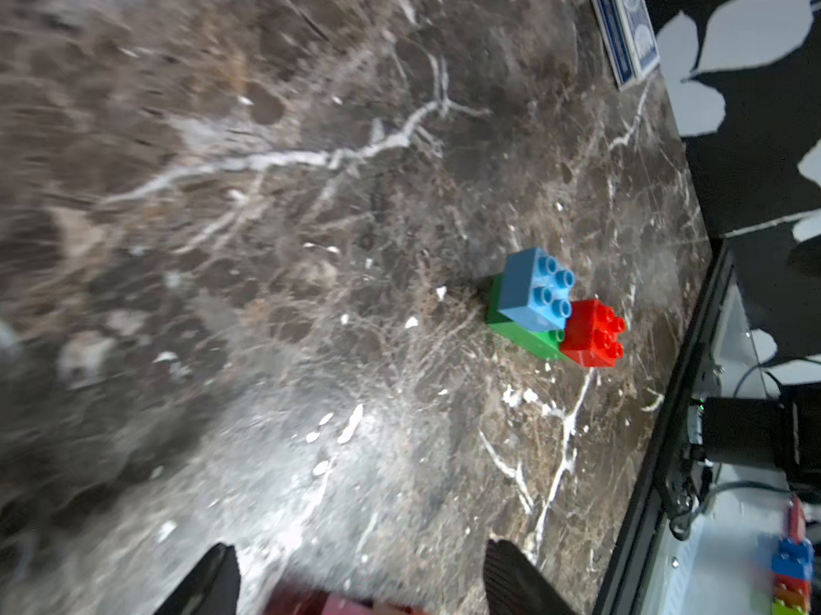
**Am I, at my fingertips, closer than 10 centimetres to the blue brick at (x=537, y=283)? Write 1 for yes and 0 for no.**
0

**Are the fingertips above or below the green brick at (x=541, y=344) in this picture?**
below

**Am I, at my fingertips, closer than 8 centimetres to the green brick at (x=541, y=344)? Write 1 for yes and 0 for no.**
0

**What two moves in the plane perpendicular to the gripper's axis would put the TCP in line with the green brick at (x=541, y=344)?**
right 11.5 centimetres; down 2.4 centimetres

